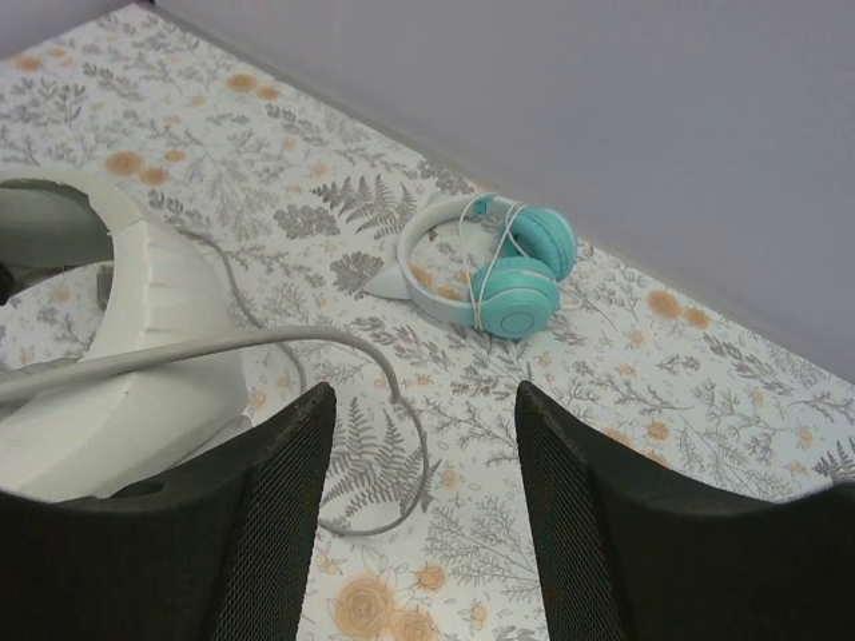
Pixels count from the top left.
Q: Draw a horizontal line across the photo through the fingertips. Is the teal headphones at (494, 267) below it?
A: No.
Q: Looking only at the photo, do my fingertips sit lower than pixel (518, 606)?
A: No.
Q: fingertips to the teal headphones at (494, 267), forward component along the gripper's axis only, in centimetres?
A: Still 28.4 cm.
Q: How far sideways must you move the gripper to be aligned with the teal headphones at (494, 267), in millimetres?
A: That's 64 mm right.
